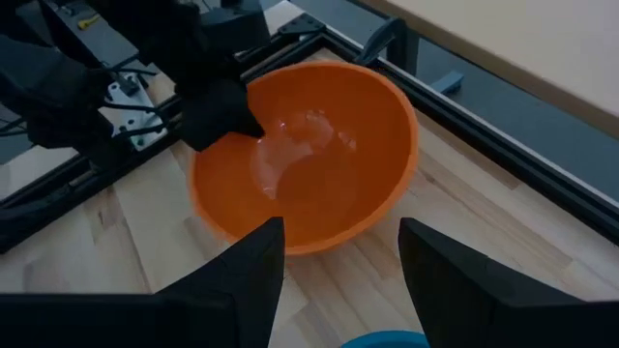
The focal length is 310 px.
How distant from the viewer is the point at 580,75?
1.122ft

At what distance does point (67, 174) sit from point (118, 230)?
138mm

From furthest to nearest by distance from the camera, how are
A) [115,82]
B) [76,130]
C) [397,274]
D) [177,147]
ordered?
[115,82]
[177,147]
[76,130]
[397,274]

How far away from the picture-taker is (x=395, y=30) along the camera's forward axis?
0.451m

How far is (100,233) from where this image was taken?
15.78 inches

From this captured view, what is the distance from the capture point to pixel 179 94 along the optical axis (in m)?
0.301

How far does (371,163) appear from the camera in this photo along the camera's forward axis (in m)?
0.337

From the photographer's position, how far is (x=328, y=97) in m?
0.362

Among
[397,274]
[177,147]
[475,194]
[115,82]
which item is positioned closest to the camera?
[397,274]

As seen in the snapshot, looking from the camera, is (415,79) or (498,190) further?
(415,79)

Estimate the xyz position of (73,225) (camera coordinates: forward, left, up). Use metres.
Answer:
(0.417, 0.321, -0.066)

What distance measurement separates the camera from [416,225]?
9.8 cm

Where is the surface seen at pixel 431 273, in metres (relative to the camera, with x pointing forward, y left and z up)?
(0.082, -0.031, -0.025)

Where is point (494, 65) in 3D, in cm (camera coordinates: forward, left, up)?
(39.2, -22.8, 13.9)

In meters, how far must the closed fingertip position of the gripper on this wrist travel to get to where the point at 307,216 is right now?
0.236

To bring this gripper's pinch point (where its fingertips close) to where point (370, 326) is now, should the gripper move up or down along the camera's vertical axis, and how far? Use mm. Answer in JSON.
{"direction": "down", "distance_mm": 118}

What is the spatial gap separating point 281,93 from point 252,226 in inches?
6.13

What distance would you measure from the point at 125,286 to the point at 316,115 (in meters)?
0.294

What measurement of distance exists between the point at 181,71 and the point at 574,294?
1.302 ft

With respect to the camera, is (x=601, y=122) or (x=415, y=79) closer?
(x=601, y=122)

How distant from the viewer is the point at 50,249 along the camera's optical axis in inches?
15.85

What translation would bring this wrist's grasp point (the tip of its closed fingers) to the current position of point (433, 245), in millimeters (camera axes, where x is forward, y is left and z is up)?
(-26, -21, 0)

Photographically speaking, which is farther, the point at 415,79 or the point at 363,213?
the point at 415,79

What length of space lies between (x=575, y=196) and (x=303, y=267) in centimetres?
27.6

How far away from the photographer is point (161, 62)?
0.276m

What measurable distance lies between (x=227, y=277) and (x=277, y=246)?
27 millimetres

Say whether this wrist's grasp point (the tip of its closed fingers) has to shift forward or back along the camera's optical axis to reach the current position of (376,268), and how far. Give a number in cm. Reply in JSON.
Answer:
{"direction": "forward", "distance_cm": 20.2}
